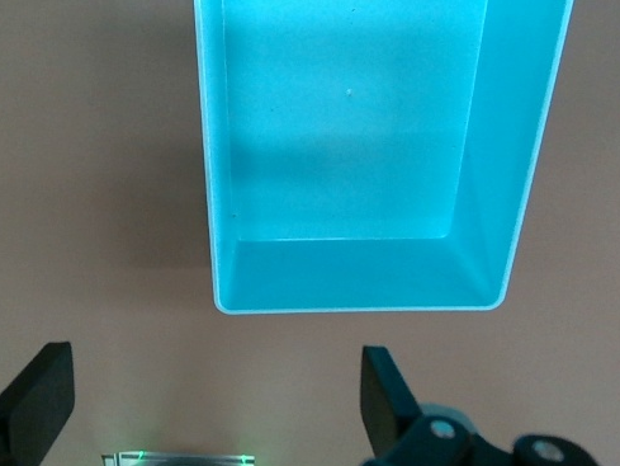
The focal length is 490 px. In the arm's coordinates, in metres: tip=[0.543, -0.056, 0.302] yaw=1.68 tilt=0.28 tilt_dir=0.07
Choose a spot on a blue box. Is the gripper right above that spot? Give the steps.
Blue box: at (382, 15)
Spot straight below the gripper: (242, 117)
Gap right in the picture ~ 0.119 m
Gap up in the picture ~ 0.088 m
Picture right, in the arm's axes = (cos(yaw), sin(yaw)) = (cos(1.68), sin(1.68)) = (-0.109, 0.994)
Picture up, in the arm's axes = (-sin(yaw), cos(yaw)) = (-0.994, -0.109)
Move = gap right * picture right + gap up * picture up = 0.119 * (-0.109, 0.994) + 0.088 * (-0.994, -0.109) = (-0.100, 0.109) m
Goal = tip + move = (0.543, -0.056) + (-0.100, 0.109) = (0.443, 0.053) m
Length of the move = sqrt((-0.100)**2 + 0.109**2) = 0.148 m
Lined up (within 0.02 m)? 0.148 >= 0.02, so no
